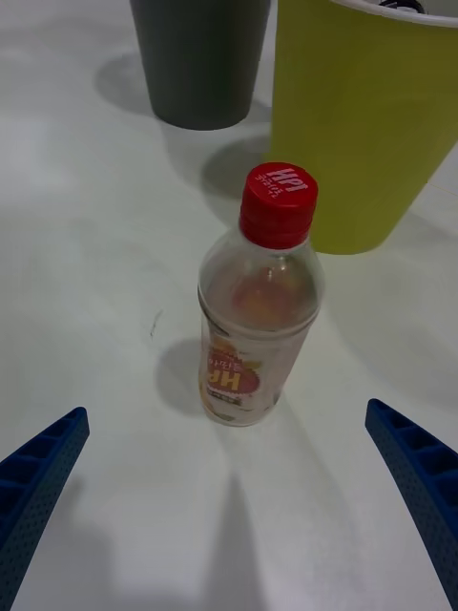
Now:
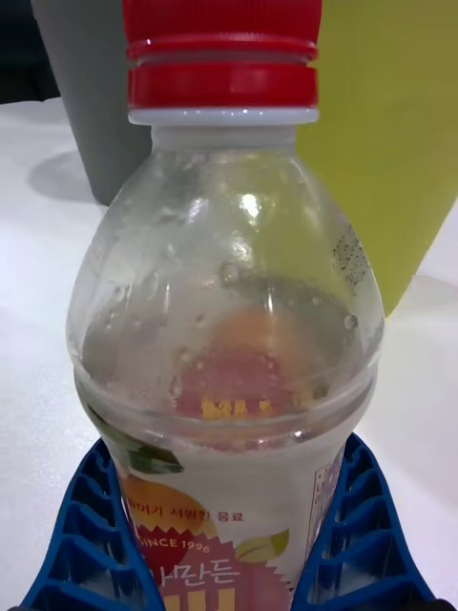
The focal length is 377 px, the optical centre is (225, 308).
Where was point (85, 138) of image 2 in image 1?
[151, 58]
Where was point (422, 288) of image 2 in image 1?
[409, 226]
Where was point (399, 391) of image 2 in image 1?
[364, 299]
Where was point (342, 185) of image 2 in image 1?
[344, 148]
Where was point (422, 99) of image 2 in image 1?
[405, 97]
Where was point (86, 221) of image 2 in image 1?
[146, 133]
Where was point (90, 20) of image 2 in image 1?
out of view
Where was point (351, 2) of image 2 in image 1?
[360, 29]
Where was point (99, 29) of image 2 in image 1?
out of view
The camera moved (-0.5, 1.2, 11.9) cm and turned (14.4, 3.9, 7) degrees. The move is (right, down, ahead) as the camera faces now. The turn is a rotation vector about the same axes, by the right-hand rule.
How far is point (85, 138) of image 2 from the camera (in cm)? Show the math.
Match in image 1: (151, 58)
Lens distortion: too large to triangulate
Depth ≈ 43.3 cm
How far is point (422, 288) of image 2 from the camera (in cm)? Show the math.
Match in image 1: (409, 226)
Lens distortion: small
Corrected for the turn = (409, 226) rotated by (-14.4, -3.9, -7) degrees = (369, 304)
Shift in x = 369 − 422 = -53 px
Pixels from centre = 369 − 225 = 144 px
Depth = (focal length × move right − pixels from centre × move ahead) ÷ shift = (377 × (-0.5) − 144 × 11.9) ÷ (-53) = (-188.5 − 1713.6) ÷ (-53) = -1902.1 ÷ (-53) = 35.9 cm
